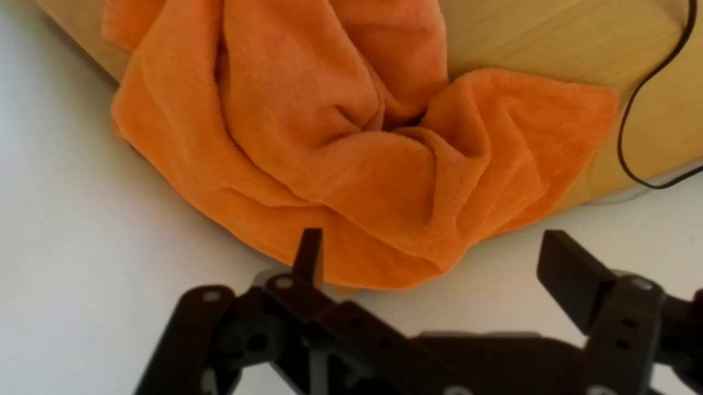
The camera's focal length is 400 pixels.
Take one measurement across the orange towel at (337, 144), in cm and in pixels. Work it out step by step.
True size ≈ 38.7 cm
Opposite edges: (132, 144), (598, 144)
Size in the image = 598 − 132 = 466 px
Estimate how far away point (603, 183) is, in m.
0.415
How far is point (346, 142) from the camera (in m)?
0.273
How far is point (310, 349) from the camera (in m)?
0.097
